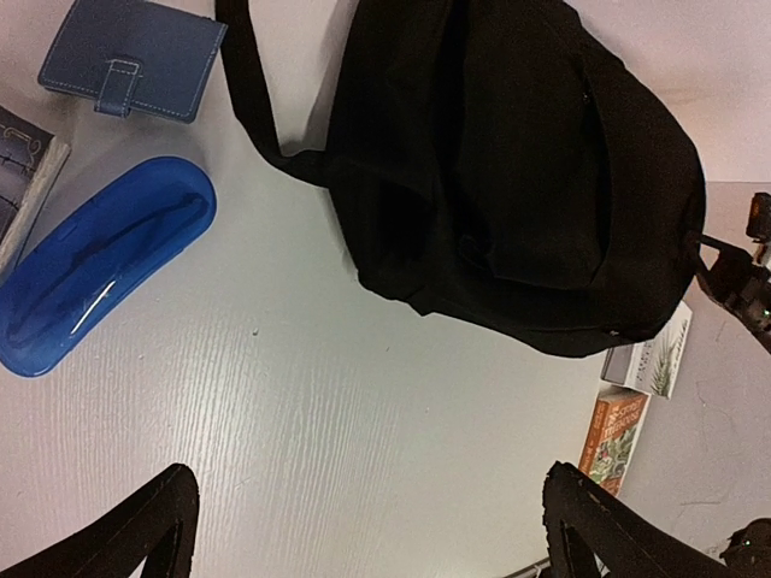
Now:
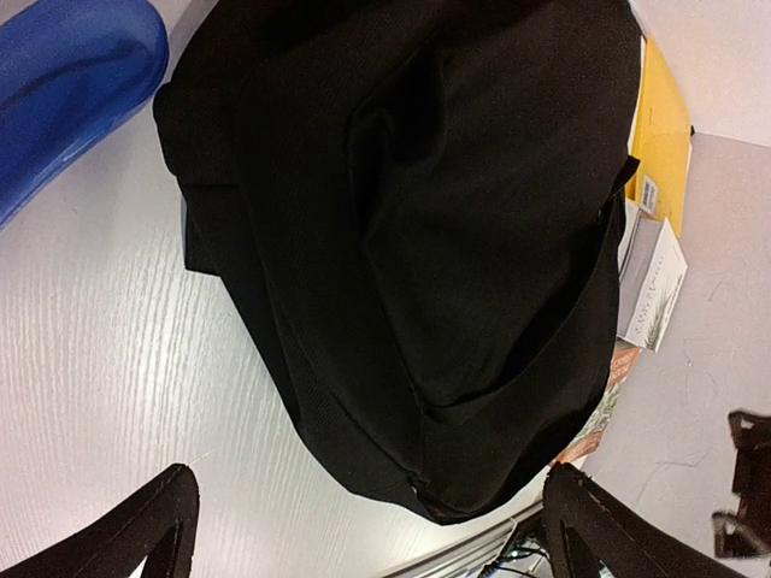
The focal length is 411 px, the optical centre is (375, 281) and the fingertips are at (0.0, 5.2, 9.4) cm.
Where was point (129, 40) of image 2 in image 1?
[190, 192]
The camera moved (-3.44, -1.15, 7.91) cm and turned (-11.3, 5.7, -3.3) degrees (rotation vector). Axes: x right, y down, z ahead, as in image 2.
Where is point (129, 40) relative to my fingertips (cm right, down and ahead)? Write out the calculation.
Match in image 1: (190, 192)
Lens distortion: too large to triangulate
Depth by eye ≈ 11.1 cm
Right of the camera ≈ -8.8 cm
Down from the camera ≈ -8.6 cm
Offset = (right, down, depth) - fingertips = (-8.8, -8.6, 11.1) - (0.0, 5.2, 9.4) = (-8.8, -13.8, 1.7) cm
If I closed now, would that point be between the fingertips? no
